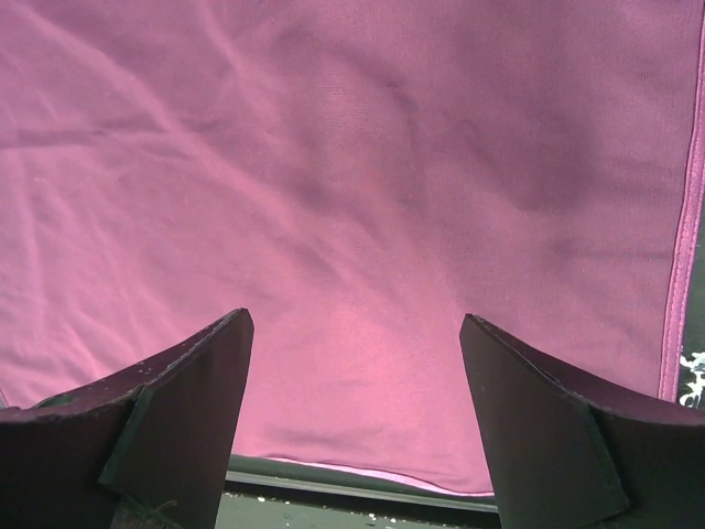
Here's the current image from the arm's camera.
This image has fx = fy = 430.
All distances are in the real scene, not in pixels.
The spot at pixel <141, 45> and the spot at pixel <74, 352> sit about 22.5 cm from each other.
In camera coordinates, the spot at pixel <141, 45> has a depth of 22.4 cm.
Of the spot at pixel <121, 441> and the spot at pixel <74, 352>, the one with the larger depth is the spot at pixel <74, 352>.
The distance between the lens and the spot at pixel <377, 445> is 27.4 cm.
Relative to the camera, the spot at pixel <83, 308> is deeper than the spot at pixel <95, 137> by 5.0 cm.
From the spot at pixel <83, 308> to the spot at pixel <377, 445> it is 22.4 cm.
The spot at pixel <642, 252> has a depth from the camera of 19.5 cm.
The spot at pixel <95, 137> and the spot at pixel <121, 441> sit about 23.9 cm from each other.
